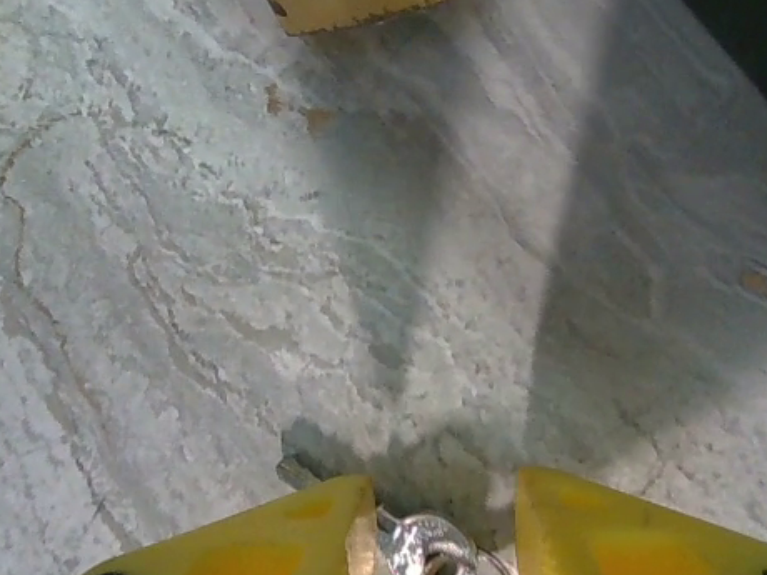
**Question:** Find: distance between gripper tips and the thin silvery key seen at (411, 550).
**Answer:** 1.5 cm

